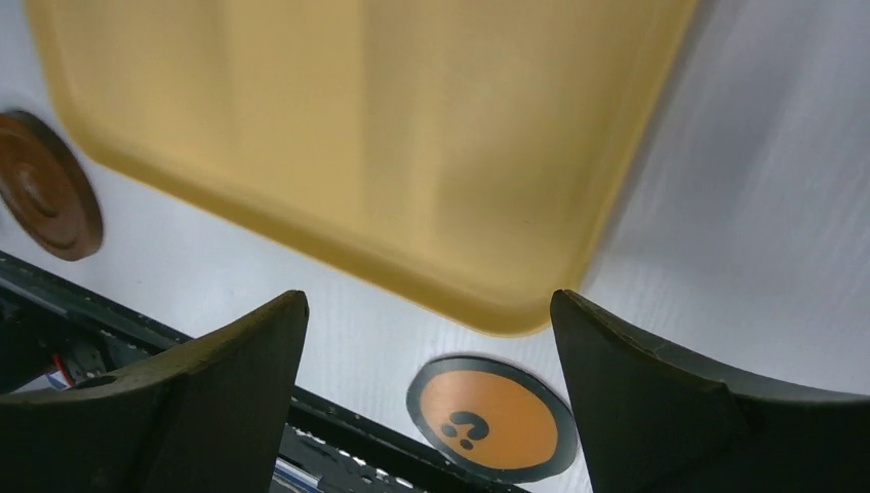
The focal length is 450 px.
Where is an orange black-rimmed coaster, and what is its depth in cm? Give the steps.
Location: (490, 416)
Endpoints: (414, 380), (573, 460)
Apparent size = √((573 − 414)² + (460 − 380)²) = 178 px
Real size ≈ 8.9 cm
Distance = focal length × real size ÷ apparent size = 450 × 8.9 ÷ 178 = 22.5 cm
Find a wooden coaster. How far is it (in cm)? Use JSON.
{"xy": [46, 192], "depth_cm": 31.4}
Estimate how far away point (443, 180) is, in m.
0.18
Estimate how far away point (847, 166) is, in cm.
12.6
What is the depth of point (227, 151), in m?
0.23
